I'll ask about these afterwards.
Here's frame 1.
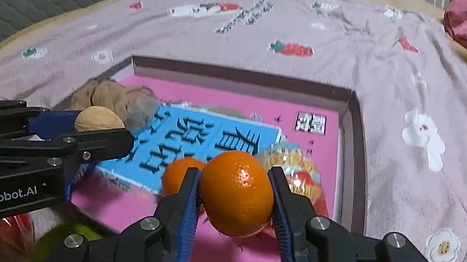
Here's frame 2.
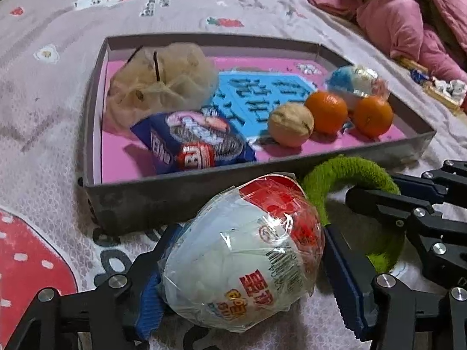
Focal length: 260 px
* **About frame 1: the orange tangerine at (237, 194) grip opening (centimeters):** 2.8
